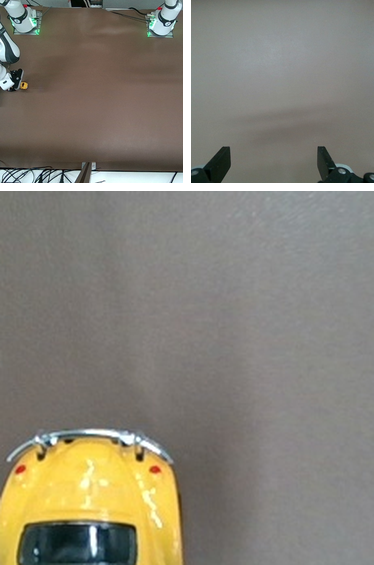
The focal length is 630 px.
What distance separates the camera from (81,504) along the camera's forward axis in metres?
0.135

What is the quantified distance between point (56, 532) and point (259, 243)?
9.1 cm

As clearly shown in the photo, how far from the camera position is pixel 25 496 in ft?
0.458

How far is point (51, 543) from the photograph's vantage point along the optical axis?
0.433ft

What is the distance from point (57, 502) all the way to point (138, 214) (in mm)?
79

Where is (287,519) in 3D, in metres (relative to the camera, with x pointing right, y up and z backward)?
(0.027, -0.038, -0.171)

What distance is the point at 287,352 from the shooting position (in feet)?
0.556

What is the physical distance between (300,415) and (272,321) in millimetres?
26

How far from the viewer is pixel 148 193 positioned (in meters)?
0.168

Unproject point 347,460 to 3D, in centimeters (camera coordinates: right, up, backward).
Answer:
(4.3, -2.2, -17.1)

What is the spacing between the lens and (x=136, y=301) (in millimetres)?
169

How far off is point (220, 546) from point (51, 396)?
62 millimetres

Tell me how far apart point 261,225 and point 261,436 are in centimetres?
5.5

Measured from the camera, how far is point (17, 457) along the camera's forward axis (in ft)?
0.560

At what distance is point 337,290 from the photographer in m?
0.169

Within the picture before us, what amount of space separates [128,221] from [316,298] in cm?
5.4

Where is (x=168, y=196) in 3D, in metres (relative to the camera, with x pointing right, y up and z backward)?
(-0.005, 0.047, -0.168)

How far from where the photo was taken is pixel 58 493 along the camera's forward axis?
0.137 metres
